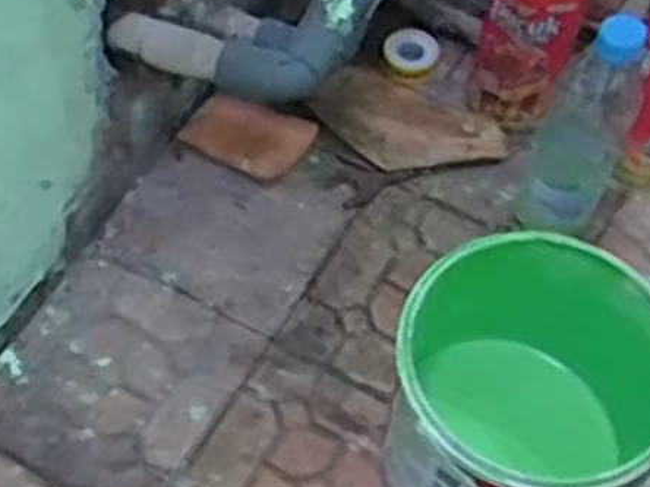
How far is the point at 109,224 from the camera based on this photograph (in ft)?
3.072

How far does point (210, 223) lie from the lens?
96.1 centimetres

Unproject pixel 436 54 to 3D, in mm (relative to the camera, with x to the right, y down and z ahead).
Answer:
(110, -188, 1063)

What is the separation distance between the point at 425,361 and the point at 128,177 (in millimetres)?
320

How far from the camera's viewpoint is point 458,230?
0.964 meters

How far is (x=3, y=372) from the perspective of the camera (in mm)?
864

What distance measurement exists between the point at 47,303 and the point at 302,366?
0.760ft

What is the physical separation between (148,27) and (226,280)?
0.767ft

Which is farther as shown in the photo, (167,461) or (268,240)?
(268,240)

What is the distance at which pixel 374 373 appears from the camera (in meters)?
0.877

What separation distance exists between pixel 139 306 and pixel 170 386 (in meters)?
0.083

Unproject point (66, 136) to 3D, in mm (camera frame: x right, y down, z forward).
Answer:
(-208, -86, 825)

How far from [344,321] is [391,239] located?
92mm

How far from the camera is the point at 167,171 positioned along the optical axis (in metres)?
0.985

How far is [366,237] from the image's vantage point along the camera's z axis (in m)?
0.950

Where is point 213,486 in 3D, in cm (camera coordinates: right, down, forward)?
(-8.9, 19.4, 82.0)

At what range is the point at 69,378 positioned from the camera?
2.835ft

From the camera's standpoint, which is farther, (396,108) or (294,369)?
(396,108)

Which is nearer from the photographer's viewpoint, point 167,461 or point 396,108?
point 167,461

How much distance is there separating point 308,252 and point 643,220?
0.306 m

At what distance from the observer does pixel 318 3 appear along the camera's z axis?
33.52 inches
